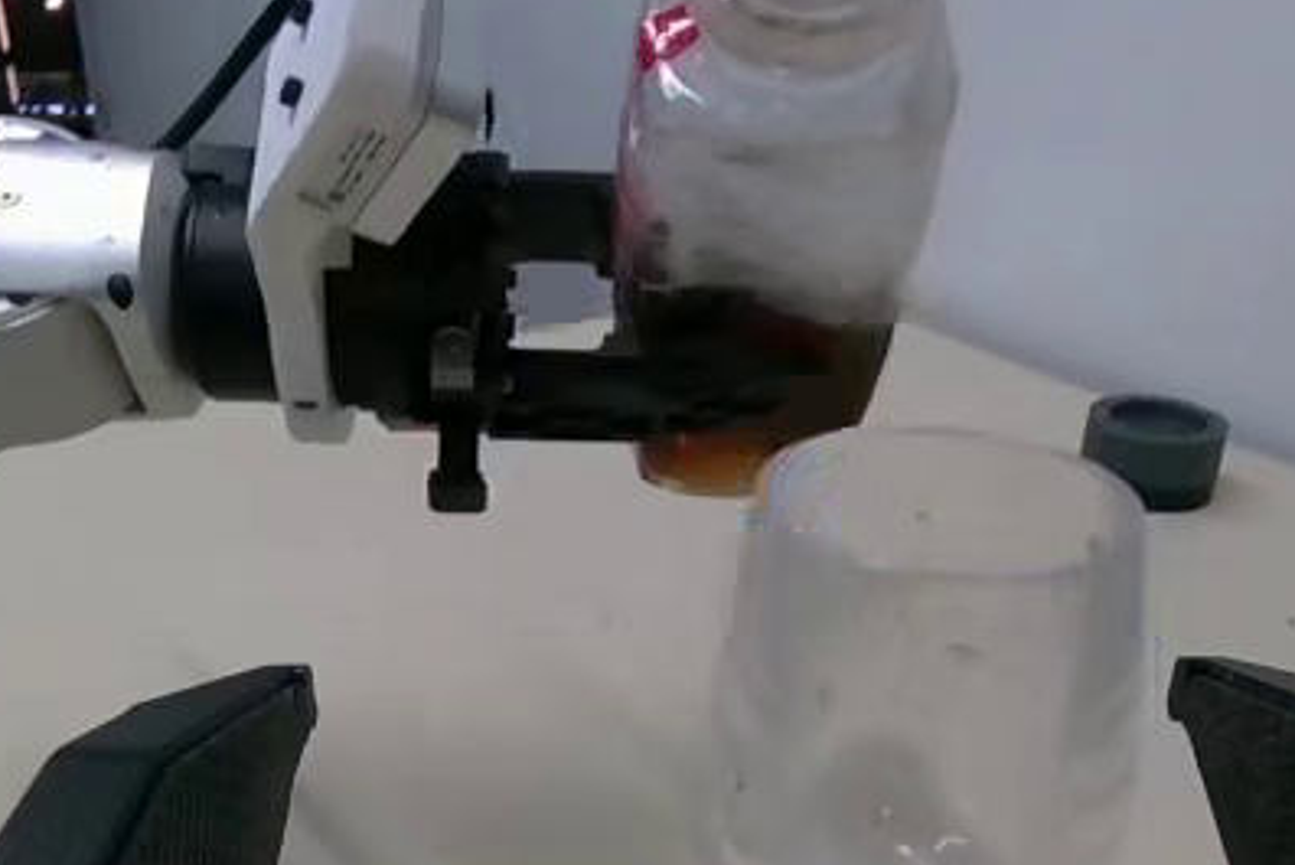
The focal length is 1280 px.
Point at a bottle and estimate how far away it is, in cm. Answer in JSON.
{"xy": [794, 148], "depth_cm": 22.6}
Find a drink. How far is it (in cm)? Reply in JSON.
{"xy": [823, 370], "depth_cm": 26.7}
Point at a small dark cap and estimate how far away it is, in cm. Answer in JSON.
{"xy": [1159, 442], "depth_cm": 53.4}
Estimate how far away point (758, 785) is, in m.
0.201
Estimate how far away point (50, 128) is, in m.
0.273
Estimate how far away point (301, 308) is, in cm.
24.7
